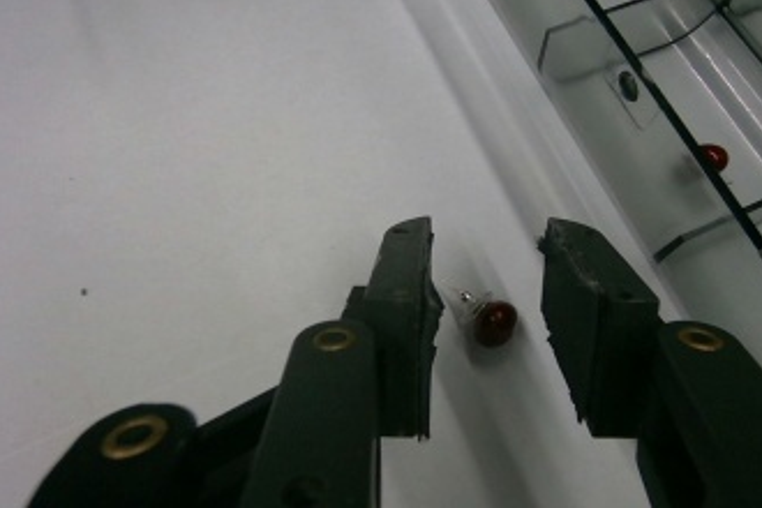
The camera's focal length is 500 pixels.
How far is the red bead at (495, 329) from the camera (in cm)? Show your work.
Physical size ≈ 1.0 cm
Edge pixels: (495, 301), (495, 345)
Size in pixels = 345 - 301 = 44 px
Distance from the camera = focal length · physical size / size in pixels = 500 · 1.0 / 44 = 11.4 cm
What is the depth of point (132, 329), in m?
0.121
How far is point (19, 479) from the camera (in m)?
0.109
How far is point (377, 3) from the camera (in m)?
0.159
